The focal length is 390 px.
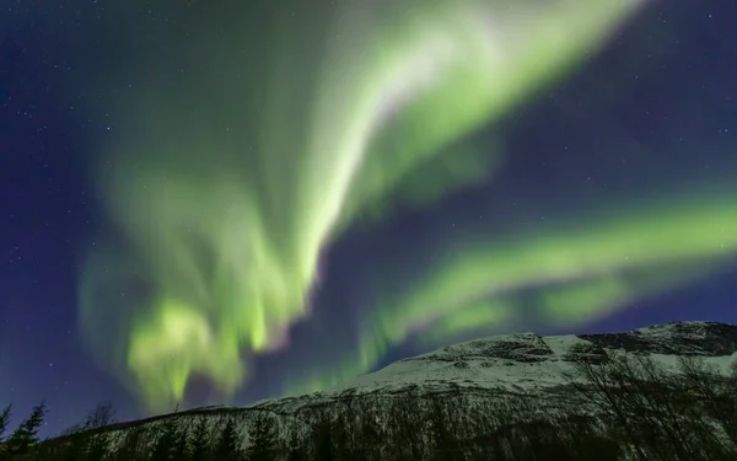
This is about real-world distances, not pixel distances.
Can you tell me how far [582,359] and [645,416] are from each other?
56.0 feet

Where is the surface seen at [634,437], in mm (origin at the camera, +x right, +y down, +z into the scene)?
(24476, 18993, 36125)

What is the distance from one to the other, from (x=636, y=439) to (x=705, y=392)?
27.1 ft

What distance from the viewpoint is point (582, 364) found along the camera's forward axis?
49.5 meters

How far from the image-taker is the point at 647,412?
126ft

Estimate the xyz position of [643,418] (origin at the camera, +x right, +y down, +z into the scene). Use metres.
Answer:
(26.69, 18.27, 38.16)

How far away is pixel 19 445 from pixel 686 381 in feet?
322

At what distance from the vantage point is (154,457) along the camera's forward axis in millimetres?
71500

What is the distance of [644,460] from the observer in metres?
34.8

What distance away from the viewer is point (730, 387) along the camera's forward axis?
128 feet

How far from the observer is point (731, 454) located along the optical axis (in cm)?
3578

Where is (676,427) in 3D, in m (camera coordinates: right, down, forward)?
(29.20, 18.65, 37.25)

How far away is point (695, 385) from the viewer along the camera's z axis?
42.2 m

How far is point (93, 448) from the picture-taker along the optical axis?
2667 inches

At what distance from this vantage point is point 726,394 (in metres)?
39.0

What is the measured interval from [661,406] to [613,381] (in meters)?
7.44

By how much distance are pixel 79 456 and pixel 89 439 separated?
12426mm
